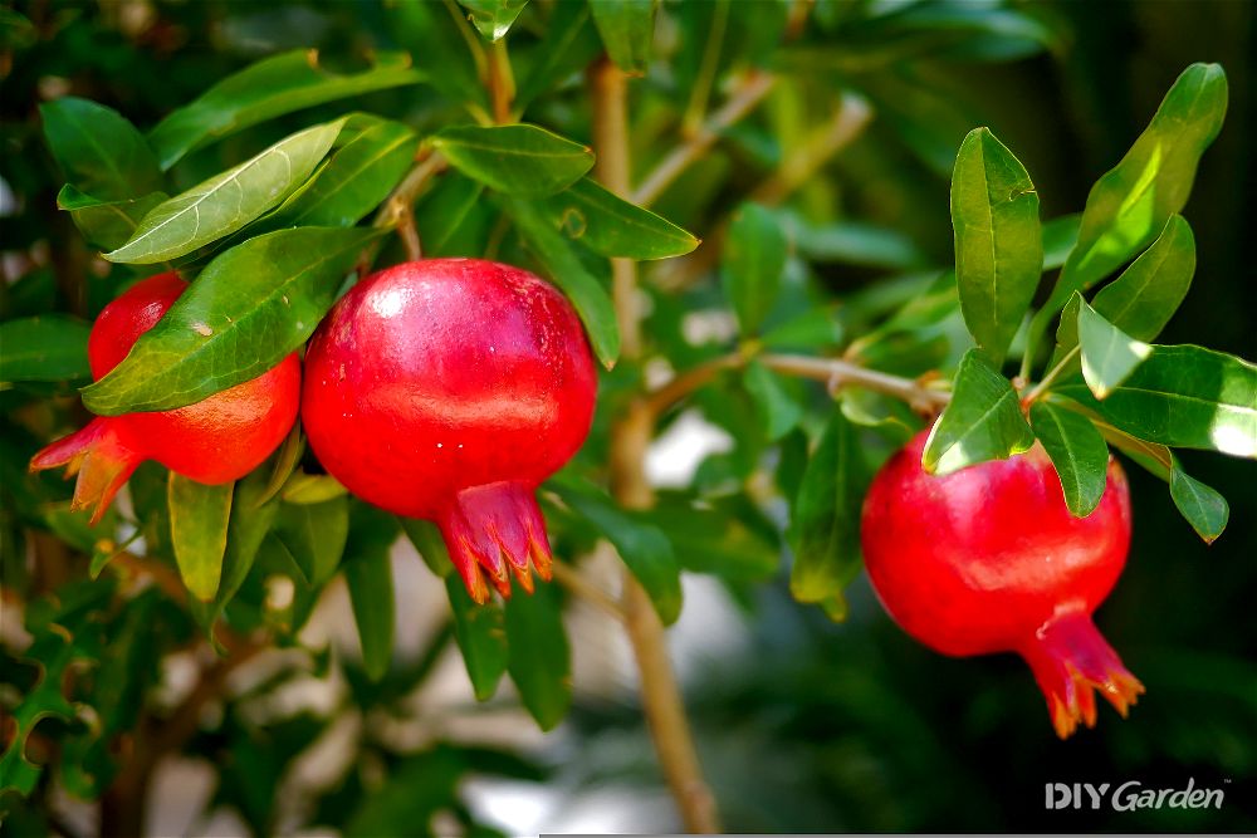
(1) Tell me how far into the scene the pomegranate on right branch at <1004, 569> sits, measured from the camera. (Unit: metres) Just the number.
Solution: 0.385
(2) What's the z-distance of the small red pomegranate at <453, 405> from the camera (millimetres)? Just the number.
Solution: 357
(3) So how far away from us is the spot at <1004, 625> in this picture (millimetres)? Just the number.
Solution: 392
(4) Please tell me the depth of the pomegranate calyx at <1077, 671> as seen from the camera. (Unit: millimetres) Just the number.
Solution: 393
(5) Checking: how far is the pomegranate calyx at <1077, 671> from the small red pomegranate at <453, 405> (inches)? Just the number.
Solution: 6.5
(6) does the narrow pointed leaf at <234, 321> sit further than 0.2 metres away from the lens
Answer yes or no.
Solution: yes
